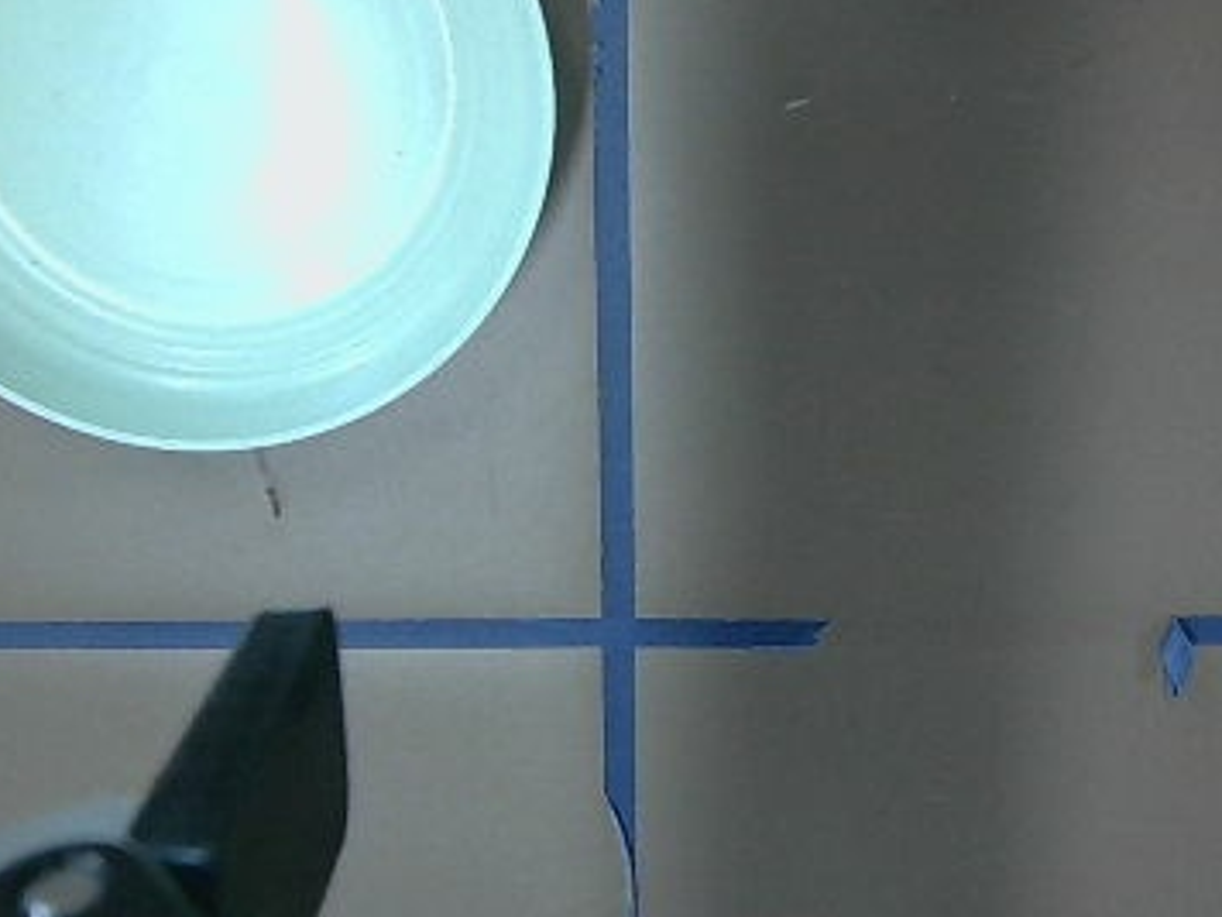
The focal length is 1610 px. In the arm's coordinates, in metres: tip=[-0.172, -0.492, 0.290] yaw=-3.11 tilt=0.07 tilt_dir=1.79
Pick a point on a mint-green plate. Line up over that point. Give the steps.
Mint-green plate: pixel (169, 36)
Where the gripper would land: (753, 107)
Gap right in the picture ~ -0.155 m
Gap up in the picture ~ 0.023 m
Picture right, in the arm's axes = (cos(yaw), sin(yaw)) = (cos(-3.11), sin(-3.11)) = (-1.000, -0.032)
Picture up, in the arm's axes = (-sin(yaw), cos(yaw)) = (0.032, -1.000)
Move = gap right * picture right + gap up * picture up = -0.155 * (-1.000, -0.032) + 0.023 * (0.032, -1.000) = (0.156, -0.018) m
Goal = tip + move = (-0.172, -0.492) + (0.156, -0.018) = (-0.016, -0.510) m
Distance to move = sqrt(0.156**2 + (-0.018)**2) = 0.157 m
Lined up before the move (within 0.02 m)? 0.157 >= 0.02, so no
